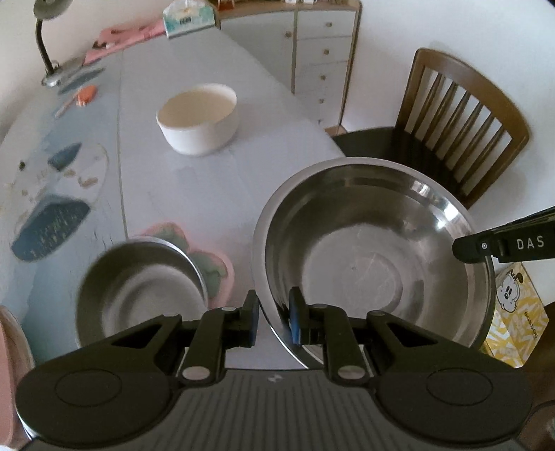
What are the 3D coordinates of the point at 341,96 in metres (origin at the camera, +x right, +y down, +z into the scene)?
(0.333, -0.675, 1.243)

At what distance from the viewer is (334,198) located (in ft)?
0.684

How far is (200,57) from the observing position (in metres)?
0.543

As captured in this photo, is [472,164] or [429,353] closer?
[429,353]

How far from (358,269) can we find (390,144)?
78.5cm

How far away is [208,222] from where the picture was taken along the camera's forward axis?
30.0cm

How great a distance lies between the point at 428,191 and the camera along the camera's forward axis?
19.9 cm

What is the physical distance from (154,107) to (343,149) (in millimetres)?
577

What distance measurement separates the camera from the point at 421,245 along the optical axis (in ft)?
0.676

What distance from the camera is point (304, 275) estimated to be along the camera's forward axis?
193 mm

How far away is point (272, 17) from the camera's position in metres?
0.754

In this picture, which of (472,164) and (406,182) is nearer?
(406,182)

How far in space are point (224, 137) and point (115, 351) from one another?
32.2 cm

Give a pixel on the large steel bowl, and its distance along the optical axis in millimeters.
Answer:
(365, 251), 210 millimeters

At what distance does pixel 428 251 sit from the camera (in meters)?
0.202

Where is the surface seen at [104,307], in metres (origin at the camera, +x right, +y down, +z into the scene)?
(-0.174, 0.082, 0.216)

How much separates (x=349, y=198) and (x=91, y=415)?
212 millimetres

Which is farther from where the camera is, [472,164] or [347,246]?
[472,164]

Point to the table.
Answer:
(192, 193)
